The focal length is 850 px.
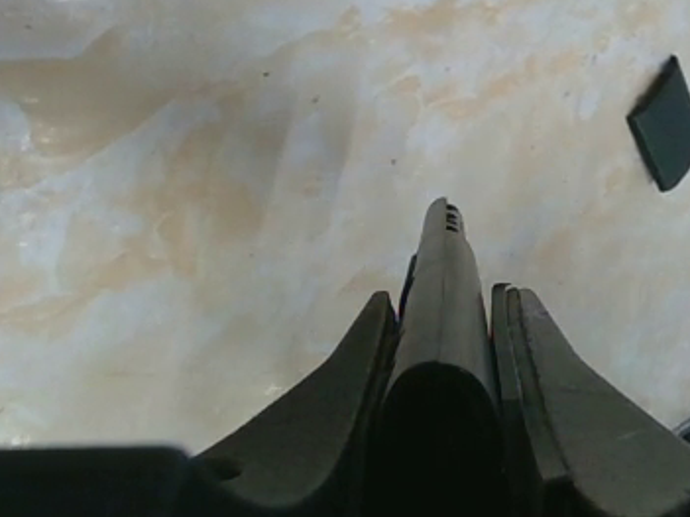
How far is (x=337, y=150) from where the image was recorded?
261mm

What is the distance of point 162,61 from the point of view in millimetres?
210

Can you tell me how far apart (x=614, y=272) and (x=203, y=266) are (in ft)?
0.83

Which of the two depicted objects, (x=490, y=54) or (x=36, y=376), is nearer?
(x=36, y=376)

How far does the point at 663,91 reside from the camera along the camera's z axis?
0.37 m

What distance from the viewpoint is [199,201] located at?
0.775 feet

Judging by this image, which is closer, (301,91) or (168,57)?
(168,57)

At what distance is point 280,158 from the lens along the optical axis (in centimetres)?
24.7

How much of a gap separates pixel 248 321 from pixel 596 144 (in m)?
0.18

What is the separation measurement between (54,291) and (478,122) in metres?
0.15

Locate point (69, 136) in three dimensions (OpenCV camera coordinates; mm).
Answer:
(-63, -28, 204)

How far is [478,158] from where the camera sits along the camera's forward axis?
31.0 cm

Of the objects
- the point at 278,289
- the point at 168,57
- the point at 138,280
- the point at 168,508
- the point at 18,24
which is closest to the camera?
the point at 168,508

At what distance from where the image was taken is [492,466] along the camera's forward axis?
0.311 feet

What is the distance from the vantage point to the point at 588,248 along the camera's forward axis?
39.9 centimetres

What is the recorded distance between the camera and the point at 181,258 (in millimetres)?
241

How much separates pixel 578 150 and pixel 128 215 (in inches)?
8.11

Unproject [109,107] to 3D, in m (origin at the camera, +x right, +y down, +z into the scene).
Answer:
(-0.055, -0.036, 0.206)

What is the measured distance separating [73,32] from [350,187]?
0.10m

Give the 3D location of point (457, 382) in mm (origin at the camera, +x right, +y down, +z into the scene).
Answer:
(12, 14, 94)

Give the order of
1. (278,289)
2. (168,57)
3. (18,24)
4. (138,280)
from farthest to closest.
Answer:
(278,289) > (138,280) > (168,57) > (18,24)

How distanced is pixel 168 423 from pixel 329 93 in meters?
0.11

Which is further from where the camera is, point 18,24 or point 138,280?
point 138,280
